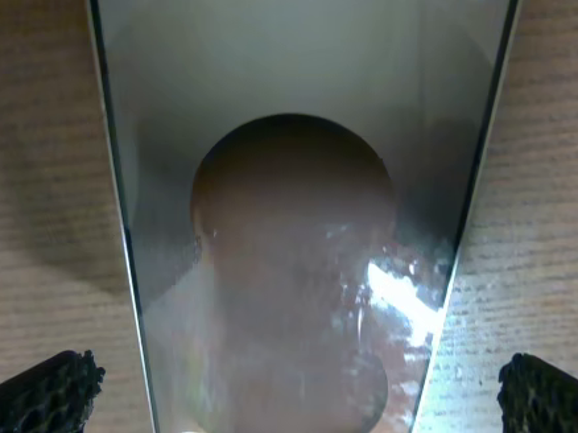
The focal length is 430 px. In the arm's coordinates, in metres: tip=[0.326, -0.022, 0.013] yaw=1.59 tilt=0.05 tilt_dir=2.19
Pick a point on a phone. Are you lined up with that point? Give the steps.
Phone: pixel (300, 99)
Where the gripper would land: (295, 334)
Offset right in the image ~ 0.001 m
Offset up in the image ~ 0.058 m
Image right, in the arm's axes = (cos(yaw), sin(yaw)) = (cos(1.59), sin(1.59)) = (-0.019, 1.000)
Image up, in the arm's axes = (-sin(yaw), cos(yaw)) = (-1.000, -0.019)
Move = offset right * image right + offset up * image up = 0.001 * (-0.019, 1.000) + 0.058 * (-1.000, -0.019) = (-0.058, 0.000) m
New position = tip + move = (0.326, -0.022) + (-0.058, 0.000) = (0.268, -0.022) m
Distance to move = sqrt((-0.058)**2 + 0.000**2) = 0.058 m
Lined up (within 0.02 m)? 0.058 >= 0.02, so no
